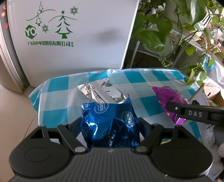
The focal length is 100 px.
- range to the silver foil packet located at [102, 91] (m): 0.207
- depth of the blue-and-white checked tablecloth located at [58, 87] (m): 0.239
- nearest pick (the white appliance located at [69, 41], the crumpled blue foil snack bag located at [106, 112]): crumpled blue foil snack bag
